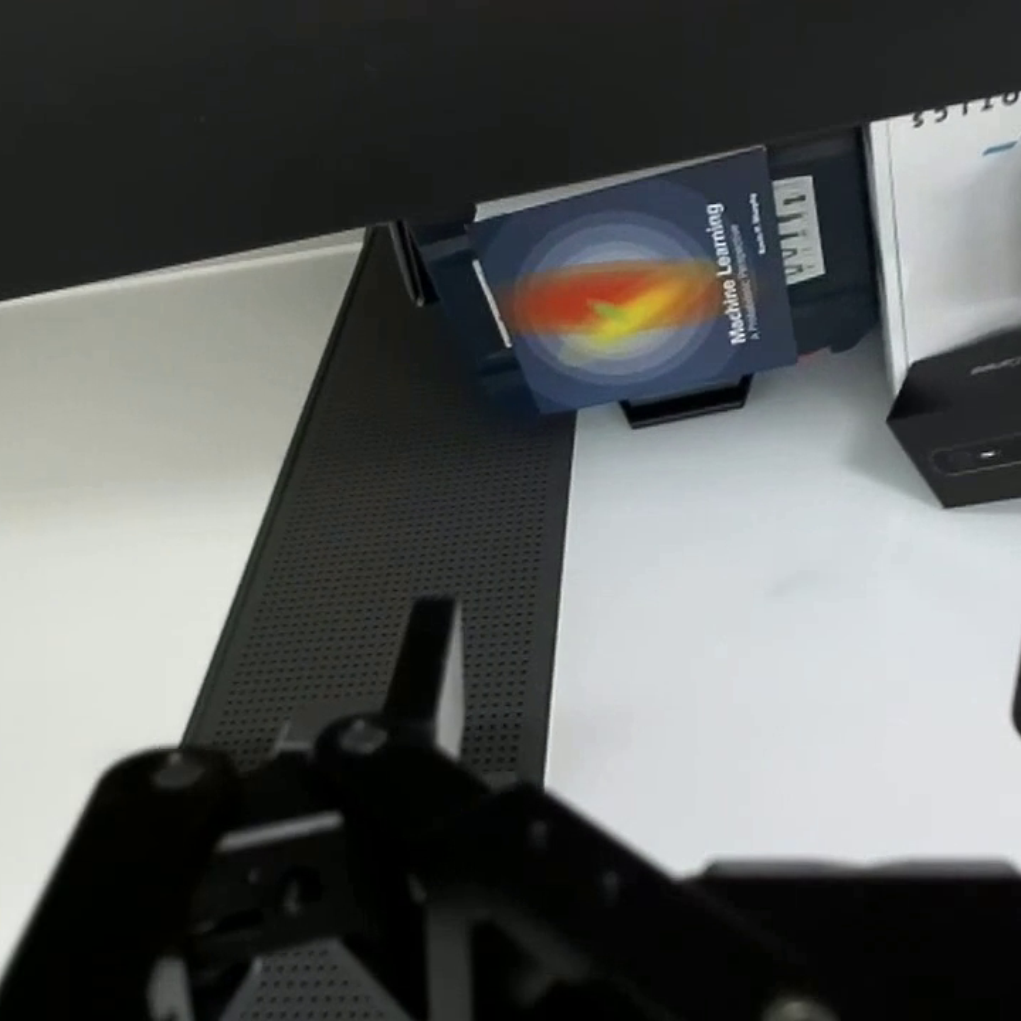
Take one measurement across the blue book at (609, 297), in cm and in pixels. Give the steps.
True size: about 23.8 cm
Opposite edges: (499, 324), (780, 256)
Size in pixels = sqrt((780 - 499)^2 + (324 - 256)^2) = 289 px
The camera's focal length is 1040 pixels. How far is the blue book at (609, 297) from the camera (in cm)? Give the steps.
Distance = focal length * true size / size in pixels = 1040 * 23.8 / 289 = 85.6 cm
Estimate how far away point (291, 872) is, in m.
0.113
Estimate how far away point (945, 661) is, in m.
0.775
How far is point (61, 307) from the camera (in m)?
1.462
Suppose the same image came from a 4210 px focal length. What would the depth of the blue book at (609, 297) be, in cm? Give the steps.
Distance = focal length * true size / size in pixels = 4210 * 23.8 / 289 = 346.7 cm
